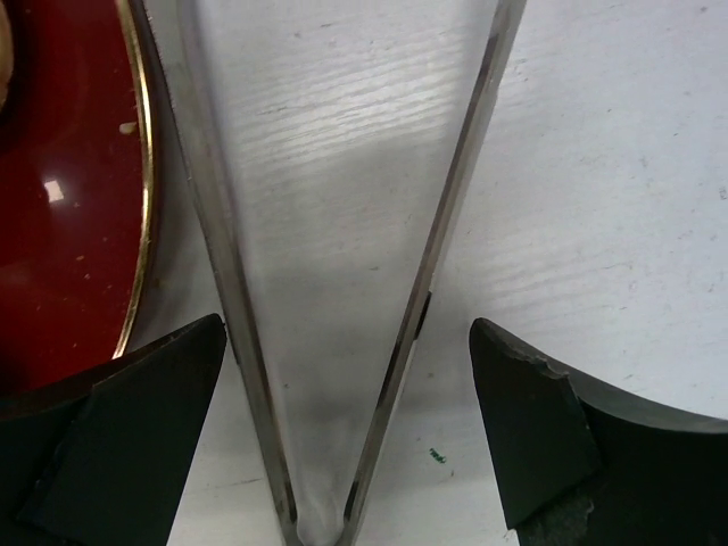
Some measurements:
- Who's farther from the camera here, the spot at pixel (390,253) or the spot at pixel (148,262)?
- The spot at pixel (390,253)
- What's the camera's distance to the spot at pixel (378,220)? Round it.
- 6 inches
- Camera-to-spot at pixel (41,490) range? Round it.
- 3 inches
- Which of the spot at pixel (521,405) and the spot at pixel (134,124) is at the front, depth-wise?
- The spot at pixel (521,405)
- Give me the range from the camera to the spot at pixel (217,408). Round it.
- 7 inches
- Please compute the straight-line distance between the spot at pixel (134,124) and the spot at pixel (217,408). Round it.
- 4 inches
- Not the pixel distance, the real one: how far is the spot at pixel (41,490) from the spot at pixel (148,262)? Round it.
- 3 inches
